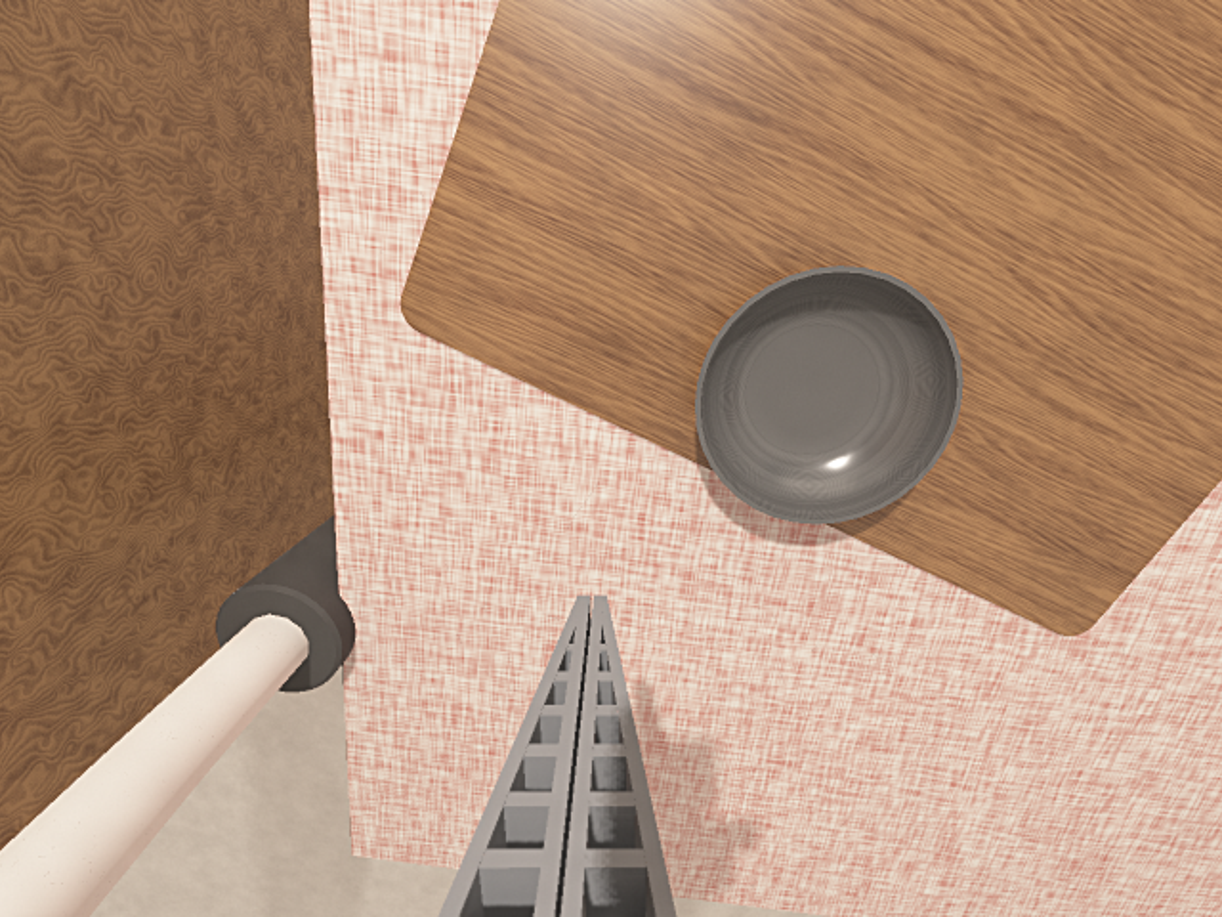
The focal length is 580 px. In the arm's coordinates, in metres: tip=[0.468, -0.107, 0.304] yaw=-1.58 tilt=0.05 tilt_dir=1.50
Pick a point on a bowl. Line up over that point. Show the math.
Bowl: at (829, 394)
Going straight down, the gripper lands at: (626, 432)
Error right in the image ≈ 0.123 m
Error up in the image ≈ 0.027 m
Image right, in the arm's axes = (cos(yaw), sin(yaw)) = (cos(-1.58), sin(-1.58)) = (-0.009, -1.000)
Image up, in the arm's axes = (-sin(yaw), cos(yaw)) = (1.000, -0.009)
Move = error right × image right + error up × image up = 0.123 × (-0.009, -1.000) + 0.027 × (1.000, -0.009) = (0.026, -0.123) m
Target = tip + move = (0.468, -0.107) + (0.026, -0.123) = (0.494, -0.230) m
Distance to move = √(0.026² + (-0.123)²) = 0.126 m
Lined up already (within 0.02 m)? 0.126 ≥ 0.02, so no
